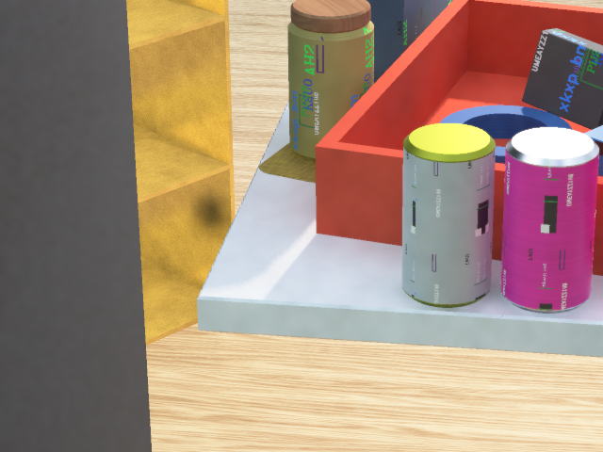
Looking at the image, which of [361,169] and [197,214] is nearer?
[361,169]

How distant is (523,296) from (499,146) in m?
0.304

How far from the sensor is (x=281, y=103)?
3.543 metres

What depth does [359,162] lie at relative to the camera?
1414 millimetres

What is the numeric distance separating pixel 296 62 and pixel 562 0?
8.630ft

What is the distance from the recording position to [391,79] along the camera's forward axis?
1.552 m

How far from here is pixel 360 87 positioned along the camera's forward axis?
1554mm

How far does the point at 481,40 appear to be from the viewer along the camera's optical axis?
69.14 inches

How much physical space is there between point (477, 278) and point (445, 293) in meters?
0.026

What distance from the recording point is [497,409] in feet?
8.193

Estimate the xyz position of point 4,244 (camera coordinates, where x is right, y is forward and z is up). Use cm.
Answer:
(-25.3, 155.9, -1.6)

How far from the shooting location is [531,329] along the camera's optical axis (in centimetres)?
132.5

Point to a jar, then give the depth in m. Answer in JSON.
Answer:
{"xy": [326, 66], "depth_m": 1.537}

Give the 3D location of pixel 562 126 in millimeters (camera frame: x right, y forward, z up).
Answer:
(225, 1578, 86)

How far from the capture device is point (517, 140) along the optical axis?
4.282 feet

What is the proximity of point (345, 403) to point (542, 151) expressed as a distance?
126.9 cm

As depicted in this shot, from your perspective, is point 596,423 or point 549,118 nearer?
point 549,118
